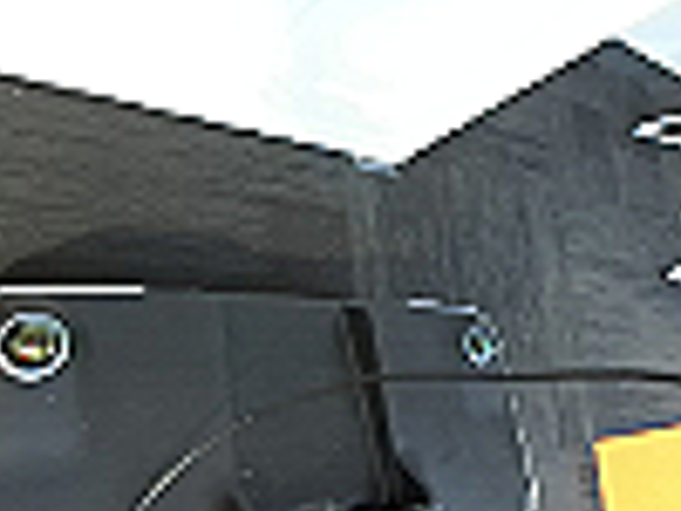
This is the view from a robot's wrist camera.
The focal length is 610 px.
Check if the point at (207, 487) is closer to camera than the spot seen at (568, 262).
yes
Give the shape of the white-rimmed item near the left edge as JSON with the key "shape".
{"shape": "round"}
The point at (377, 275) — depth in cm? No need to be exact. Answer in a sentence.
The camera sees the point at (377, 275) at a depth of 114 cm.
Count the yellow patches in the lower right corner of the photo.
One yellow patch
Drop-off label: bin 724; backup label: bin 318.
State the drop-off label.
The drop-off label is bin 724.
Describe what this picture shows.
A blurry close-up shows dark grey and black surfaces below a bright white area, with a thin dark line like a cable, two small light-rimmed rings and a yellow patch in the lower right corner.
